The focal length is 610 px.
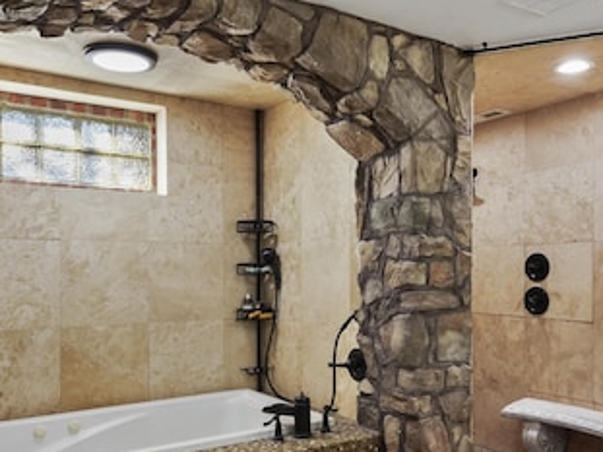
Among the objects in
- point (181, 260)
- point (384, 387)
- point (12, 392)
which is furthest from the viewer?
point (181, 260)

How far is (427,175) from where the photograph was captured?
2806 mm

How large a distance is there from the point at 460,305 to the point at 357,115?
99 centimetres

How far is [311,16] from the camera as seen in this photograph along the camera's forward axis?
2.52 meters

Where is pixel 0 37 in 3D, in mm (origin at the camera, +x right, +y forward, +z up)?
(-1472, 3151, 906)

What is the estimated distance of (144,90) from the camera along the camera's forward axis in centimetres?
398

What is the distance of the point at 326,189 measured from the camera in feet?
12.3

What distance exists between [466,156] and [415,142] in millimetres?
299

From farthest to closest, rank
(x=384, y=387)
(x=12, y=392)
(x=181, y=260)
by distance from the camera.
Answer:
(x=181, y=260) > (x=12, y=392) > (x=384, y=387)

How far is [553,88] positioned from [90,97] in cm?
275

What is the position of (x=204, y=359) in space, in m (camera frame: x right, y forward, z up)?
(-0.65, 4.04, -0.91)

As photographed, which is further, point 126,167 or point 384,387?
point 126,167

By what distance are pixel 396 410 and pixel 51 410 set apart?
6.72 feet

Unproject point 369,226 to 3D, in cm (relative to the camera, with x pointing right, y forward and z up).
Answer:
(33, 298, -1)

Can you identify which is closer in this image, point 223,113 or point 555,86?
point 555,86

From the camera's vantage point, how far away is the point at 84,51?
10.8 feet

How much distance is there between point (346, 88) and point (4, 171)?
7.13 ft

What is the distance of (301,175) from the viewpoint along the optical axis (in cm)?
396

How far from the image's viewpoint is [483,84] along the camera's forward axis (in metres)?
3.55

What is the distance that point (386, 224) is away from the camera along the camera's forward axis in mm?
2864

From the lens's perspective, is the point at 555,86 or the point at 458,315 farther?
the point at 555,86

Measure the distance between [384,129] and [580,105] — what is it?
1684 millimetres

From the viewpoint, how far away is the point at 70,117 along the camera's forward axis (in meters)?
3.88
